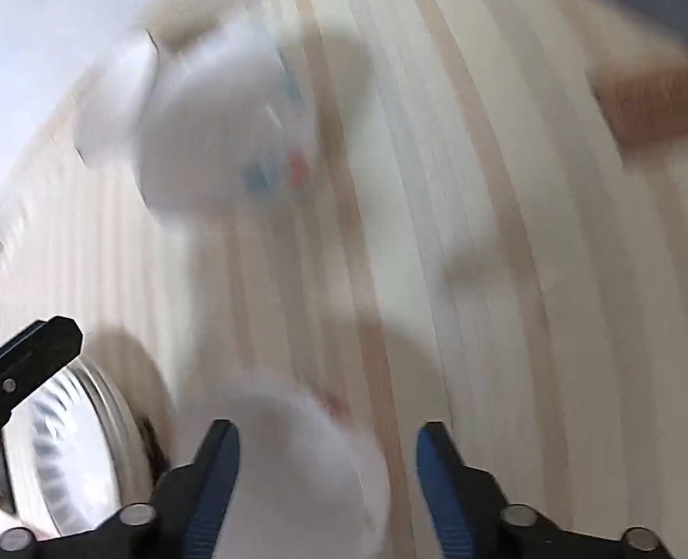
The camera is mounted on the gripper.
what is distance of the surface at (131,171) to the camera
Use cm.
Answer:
34.1 cm or so.
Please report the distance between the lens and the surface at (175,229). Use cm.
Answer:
Estimated at 29.6 cm.
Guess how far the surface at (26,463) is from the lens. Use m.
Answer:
The camera is 0.414 m from the surface at (26,463).
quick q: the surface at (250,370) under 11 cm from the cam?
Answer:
no
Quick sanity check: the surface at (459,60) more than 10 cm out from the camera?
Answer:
yes
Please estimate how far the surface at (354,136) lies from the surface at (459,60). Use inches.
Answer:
Looks like 2.9 in.
